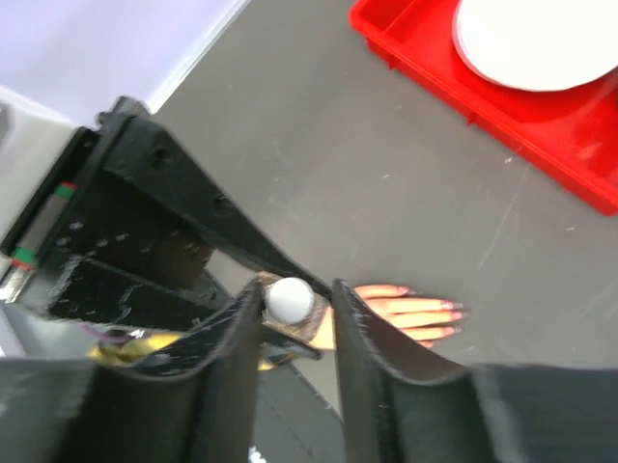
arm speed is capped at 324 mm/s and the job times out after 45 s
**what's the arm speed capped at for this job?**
324 mm/s

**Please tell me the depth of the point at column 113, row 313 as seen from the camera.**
129 mm

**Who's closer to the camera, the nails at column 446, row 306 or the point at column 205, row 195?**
the point at column 205, row 195

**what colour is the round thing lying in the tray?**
it's white.

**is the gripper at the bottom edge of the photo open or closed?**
it's open, with a gap between its fingertips.

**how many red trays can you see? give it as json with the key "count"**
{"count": 1}

